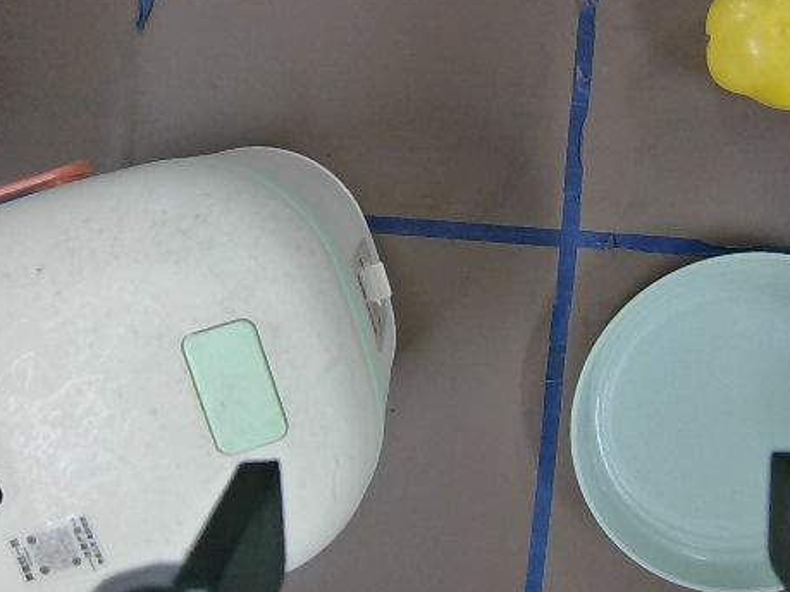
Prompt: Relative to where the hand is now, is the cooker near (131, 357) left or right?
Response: left

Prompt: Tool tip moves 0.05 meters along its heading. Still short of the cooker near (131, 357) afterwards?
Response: yes

